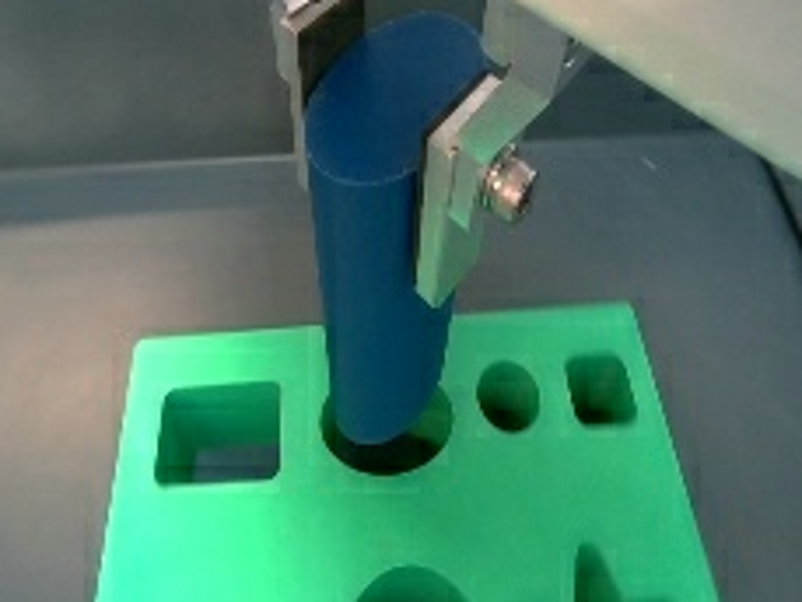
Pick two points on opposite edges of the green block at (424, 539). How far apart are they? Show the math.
True size ~ 23.0 cm
Edges: (106, 539), (698, 539)
Size in the image = 698 - 106 = 592 px
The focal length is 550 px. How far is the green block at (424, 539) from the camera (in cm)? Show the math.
Depth = focal length * true size / size in the image = 550 * 23.0 / 592 = 21.4 cm
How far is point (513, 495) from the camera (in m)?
0.217
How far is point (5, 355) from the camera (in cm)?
31.2
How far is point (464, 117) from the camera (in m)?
0.115
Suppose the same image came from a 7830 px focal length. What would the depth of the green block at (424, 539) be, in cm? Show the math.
Depth = focal length * true size / size in the image = 7830 * 23.0 / 592 = 304.2 cm
